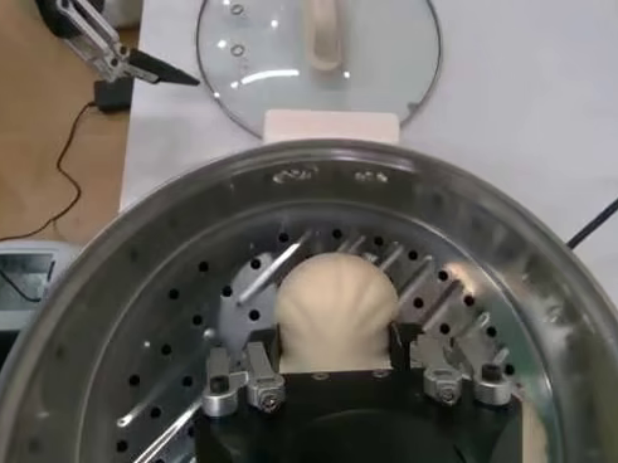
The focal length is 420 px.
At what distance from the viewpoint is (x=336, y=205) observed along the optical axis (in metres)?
0.261

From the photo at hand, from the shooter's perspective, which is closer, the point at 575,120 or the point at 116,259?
the point at 116,259

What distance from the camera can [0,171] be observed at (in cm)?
125.7

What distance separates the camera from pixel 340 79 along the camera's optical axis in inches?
17.93

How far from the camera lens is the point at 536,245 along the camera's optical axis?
199 millimetres

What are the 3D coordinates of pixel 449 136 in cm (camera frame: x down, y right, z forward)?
(-10.2, 15.3, 44.7)

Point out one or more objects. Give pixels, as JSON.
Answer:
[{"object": "steamed baozi", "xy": [334, 308]}]

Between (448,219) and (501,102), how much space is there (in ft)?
0.957

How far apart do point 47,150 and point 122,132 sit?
0.233 m

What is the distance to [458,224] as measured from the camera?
0.773 ft

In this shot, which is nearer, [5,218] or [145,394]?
[145,394]

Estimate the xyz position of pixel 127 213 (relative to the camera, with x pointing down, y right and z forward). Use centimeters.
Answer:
(-0.8, -8.6, 19.7)

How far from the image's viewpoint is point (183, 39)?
0.478 meters

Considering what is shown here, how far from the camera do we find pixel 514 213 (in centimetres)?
20.0

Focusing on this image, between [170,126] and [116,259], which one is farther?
[170,126]

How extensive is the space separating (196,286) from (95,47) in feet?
0.642

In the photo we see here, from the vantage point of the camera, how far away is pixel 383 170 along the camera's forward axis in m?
0.225
